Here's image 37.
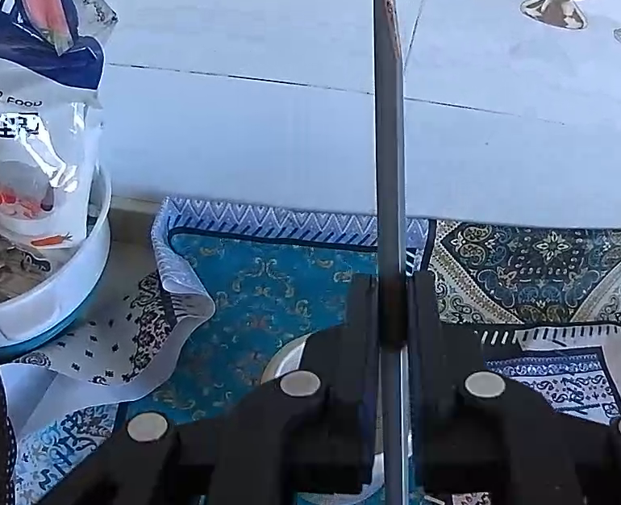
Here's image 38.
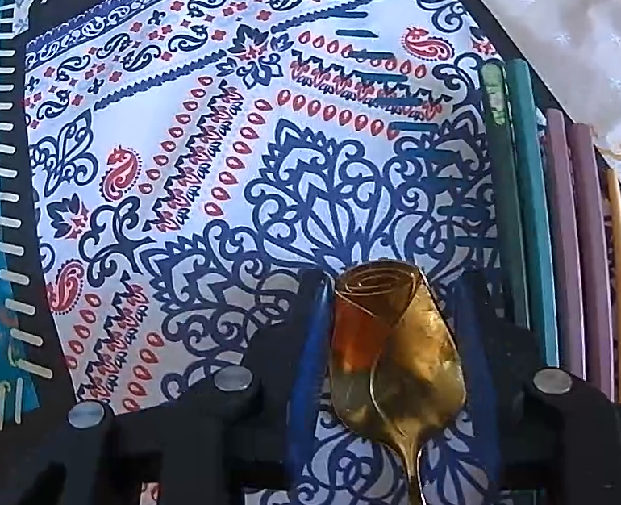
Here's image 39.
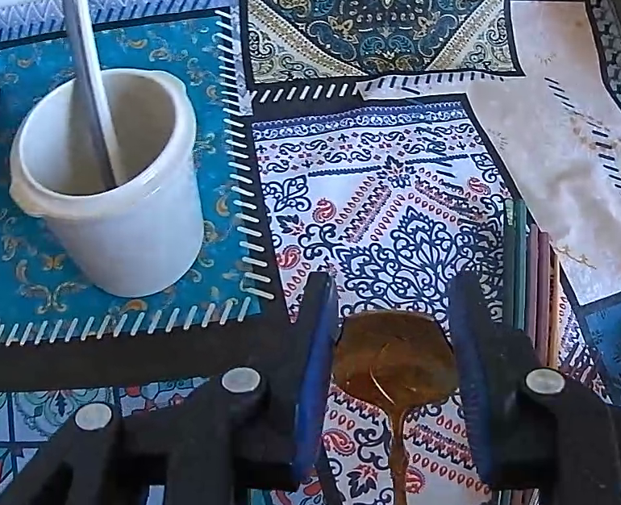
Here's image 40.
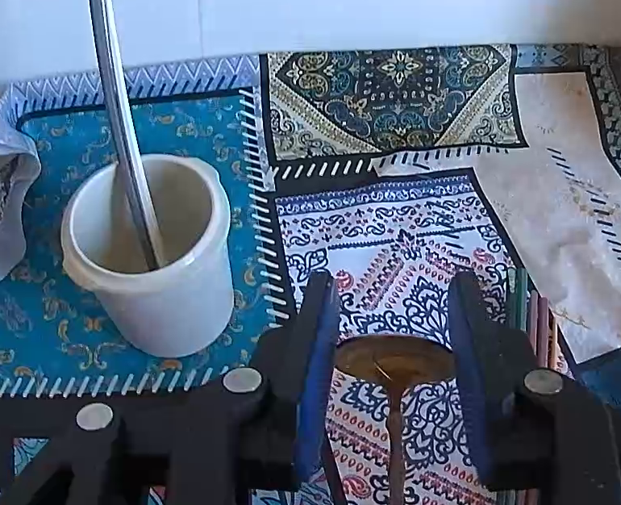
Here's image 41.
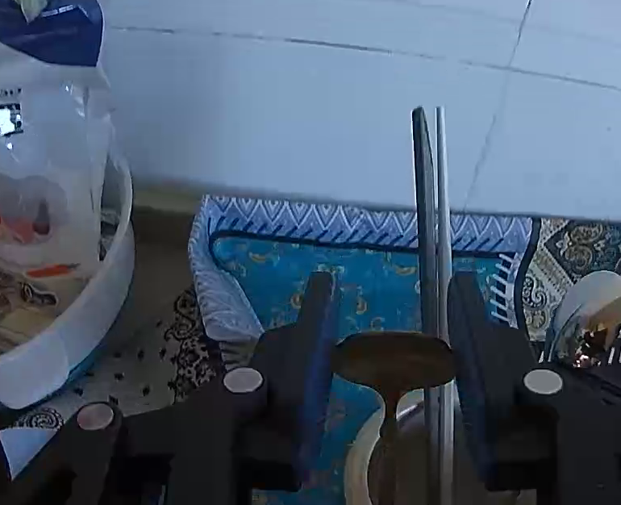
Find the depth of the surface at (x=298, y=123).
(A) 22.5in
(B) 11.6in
(B) 11.6in
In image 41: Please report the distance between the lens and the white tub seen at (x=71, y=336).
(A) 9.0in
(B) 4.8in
(A) 9.0in
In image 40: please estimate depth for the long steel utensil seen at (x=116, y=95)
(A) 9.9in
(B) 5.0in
(A) 9.9in
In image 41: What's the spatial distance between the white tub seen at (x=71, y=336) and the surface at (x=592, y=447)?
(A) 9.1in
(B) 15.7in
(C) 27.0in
(A) 9.1in
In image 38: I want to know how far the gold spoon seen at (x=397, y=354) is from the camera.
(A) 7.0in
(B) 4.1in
(B) 4.1in
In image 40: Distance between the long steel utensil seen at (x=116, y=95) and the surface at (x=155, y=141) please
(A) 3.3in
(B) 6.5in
(B) 6.5in
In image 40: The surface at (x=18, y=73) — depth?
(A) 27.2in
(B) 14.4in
(B) 14.4in
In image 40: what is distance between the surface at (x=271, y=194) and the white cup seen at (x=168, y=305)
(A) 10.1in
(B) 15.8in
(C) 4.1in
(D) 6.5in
(D) 6.5in
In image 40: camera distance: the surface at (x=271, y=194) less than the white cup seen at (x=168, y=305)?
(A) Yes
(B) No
(B) No
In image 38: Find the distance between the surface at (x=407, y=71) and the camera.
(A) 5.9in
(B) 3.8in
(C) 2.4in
(A) 5.9in
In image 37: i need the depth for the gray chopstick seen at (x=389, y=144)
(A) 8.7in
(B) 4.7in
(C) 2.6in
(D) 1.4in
(B) 4.7in
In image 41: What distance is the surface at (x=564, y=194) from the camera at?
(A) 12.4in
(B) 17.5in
(A) 12.4in
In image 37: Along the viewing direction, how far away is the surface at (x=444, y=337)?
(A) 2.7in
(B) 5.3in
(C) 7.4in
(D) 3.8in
(D) 3.8in
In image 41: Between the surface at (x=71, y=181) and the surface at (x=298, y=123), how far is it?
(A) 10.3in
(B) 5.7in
(B) 5.7in
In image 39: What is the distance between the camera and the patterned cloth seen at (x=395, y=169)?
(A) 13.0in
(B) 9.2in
(A) 13.0in
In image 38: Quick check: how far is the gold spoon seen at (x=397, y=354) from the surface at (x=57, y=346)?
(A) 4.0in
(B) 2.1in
(A) 4.0in
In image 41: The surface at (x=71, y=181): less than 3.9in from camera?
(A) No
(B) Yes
(A) No
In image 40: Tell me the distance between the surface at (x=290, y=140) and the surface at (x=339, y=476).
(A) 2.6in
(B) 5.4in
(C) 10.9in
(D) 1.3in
(C) 10.9in
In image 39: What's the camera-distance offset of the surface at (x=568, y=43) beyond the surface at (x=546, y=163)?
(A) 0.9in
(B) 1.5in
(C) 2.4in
(C) 2.4in
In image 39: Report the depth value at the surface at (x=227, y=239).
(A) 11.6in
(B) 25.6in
(A) 11.6in
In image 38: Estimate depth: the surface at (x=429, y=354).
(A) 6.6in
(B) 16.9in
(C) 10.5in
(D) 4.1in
(D) 4.1in
